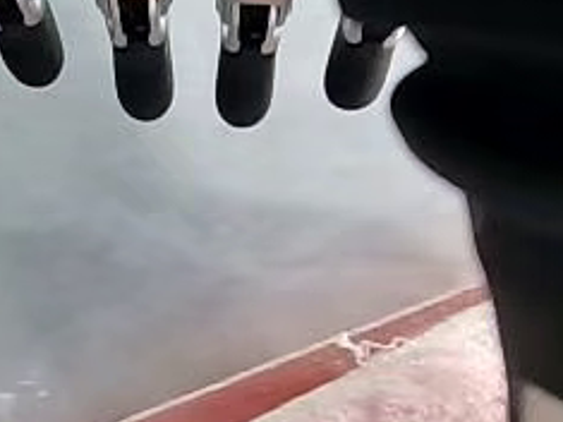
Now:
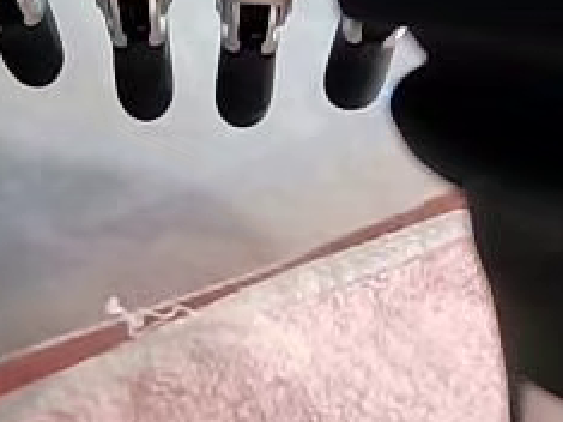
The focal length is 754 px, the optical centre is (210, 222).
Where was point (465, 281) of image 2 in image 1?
out of view
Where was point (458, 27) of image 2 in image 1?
on the gripper
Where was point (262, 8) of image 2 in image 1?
on the gripper
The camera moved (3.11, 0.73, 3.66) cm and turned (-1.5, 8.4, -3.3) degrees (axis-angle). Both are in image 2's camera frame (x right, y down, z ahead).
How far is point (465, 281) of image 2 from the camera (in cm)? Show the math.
Same point in image 1: out of view, so can't triangulate
Depth ~ 19.6 cm
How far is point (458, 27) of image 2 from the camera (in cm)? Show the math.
Same point in image 1: it moves with the camera, so can't triangulate
Depth ~ 6.0 cm
